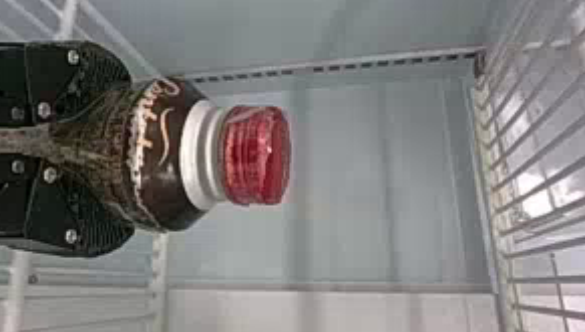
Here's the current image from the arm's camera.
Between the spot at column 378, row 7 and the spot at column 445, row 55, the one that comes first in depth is the spot at column 378, row 7.
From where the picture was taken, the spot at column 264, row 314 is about 36.3 cm away.
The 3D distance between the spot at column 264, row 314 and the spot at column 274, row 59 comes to 21.4 cm.
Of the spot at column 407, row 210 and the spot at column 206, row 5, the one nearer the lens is the spot at column 206, row 5.
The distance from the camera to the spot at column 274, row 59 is 37.5 cm.
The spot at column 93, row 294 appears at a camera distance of 30.5 cm.
